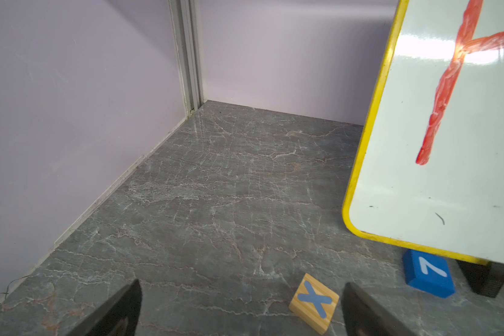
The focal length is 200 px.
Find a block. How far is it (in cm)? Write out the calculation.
Location: (314, 300)
Edges: (303, 320), (326, 287)
Apparent span = sqrt((326 - 303)**2 + (320 - 287)**2) = 40 px
Real span ~ 3.2 cm
Depth = focal length * real span / apparent span = 200 * 3.2 / 40 = 16.0 cm
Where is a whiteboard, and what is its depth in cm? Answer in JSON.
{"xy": [444, 204], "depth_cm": 17.9}
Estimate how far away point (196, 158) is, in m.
0.322
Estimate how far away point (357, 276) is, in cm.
19.3
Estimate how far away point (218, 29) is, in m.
0.391
